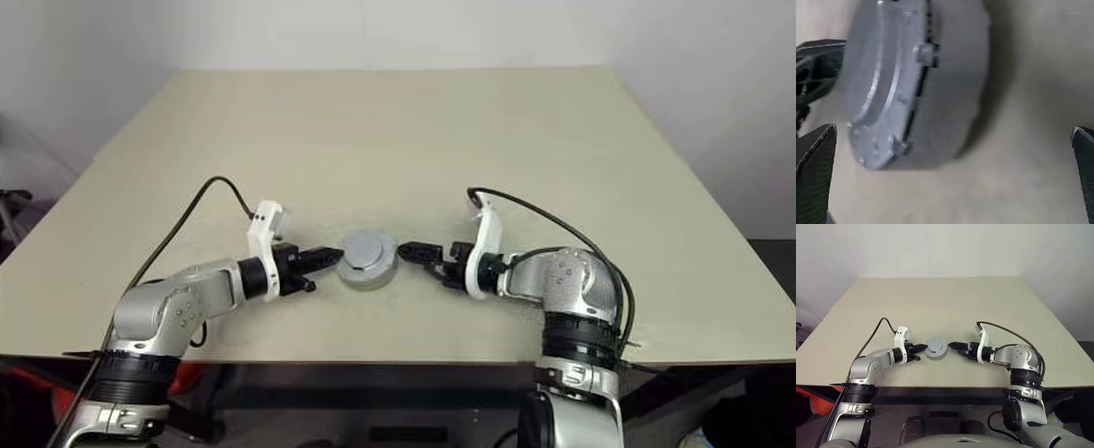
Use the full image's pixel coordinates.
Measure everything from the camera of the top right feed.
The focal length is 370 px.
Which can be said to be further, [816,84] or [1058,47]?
[816,84]

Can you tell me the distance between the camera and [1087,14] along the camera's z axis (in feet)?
0.341

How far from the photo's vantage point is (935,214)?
159 millimetres

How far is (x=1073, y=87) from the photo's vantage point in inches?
4.23

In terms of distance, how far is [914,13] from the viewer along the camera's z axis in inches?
4.42

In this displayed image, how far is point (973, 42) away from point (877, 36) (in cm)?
3.2

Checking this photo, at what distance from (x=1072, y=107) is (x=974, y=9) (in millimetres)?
44

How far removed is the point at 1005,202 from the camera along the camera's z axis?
12.4 cm

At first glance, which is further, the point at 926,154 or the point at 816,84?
the point at 816,84

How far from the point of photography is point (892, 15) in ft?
0.395

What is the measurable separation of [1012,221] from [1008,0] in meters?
0.073

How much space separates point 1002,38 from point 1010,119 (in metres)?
0.029

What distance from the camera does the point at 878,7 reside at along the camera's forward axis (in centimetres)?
12.3

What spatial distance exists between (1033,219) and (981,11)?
0.068 metres

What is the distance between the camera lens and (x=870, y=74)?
123 mm

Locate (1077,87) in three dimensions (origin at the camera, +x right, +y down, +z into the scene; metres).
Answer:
(0.037, -0.007, 0.106)

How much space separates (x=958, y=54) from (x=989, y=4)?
32 mm

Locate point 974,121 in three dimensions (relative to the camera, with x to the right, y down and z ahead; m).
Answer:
(0.010, 0.003, 0.138)

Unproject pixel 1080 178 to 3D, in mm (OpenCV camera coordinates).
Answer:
(34, 16, 97)

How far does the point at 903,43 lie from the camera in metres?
0.116
